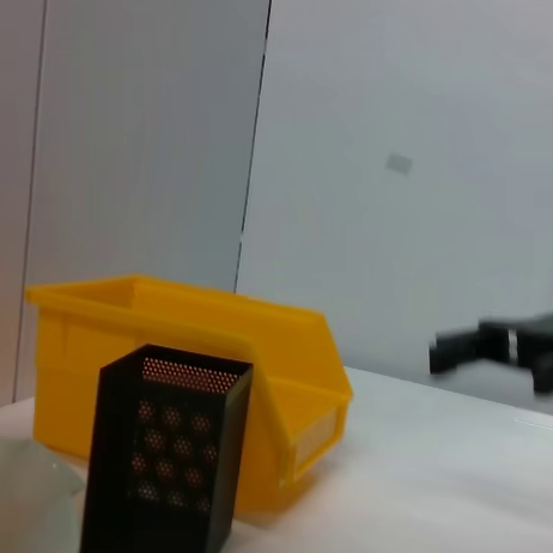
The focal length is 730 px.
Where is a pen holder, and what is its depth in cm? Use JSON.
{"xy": [163, 469], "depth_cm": 39.1}
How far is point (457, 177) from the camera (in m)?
0.896
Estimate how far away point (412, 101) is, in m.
0.906
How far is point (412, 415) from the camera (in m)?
0.761
